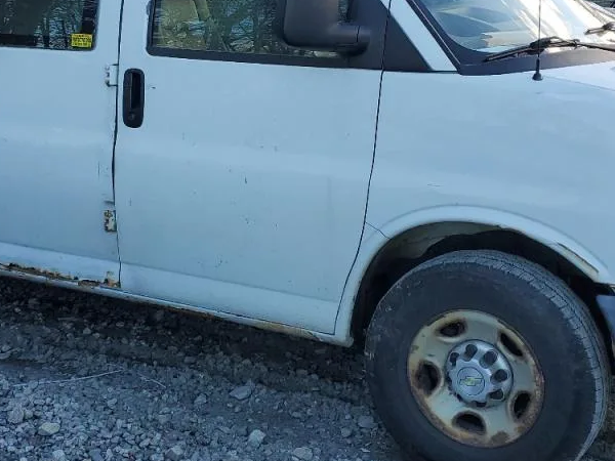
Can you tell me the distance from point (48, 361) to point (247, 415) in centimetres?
115

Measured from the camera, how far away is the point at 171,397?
15.5ft

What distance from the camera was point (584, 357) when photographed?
3.59 metres

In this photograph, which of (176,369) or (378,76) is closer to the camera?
(378,76)

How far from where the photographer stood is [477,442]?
385 centimetres

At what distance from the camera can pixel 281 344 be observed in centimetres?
538

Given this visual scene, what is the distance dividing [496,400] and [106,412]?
167 centimetres

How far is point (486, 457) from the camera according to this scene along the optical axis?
3823mm

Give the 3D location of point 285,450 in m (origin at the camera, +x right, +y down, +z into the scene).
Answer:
(-0.09, 0.85, 4.26)

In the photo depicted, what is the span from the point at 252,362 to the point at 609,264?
6.75 feet

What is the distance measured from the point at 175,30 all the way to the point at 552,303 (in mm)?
1834

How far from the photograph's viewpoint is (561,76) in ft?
12.2

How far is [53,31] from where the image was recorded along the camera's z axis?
181 inches

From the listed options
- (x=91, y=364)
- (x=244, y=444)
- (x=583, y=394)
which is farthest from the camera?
(x=91, y=364)

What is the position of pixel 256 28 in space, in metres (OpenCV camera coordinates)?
(-0.20, -0.78, 4.14)

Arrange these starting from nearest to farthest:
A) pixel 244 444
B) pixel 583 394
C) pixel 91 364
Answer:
pixel 583 394 → pixel 244 444 → pixel 91 364

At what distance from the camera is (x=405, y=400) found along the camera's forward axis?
393cm

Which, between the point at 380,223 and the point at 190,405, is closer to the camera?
the point at 380,223

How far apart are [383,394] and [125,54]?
172 cm

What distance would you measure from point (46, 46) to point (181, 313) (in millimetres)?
1735

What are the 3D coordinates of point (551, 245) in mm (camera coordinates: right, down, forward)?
(805, 47, 3642)

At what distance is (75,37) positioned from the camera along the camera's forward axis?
4532 millimetres

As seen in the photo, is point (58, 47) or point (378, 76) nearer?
point (378, 76)
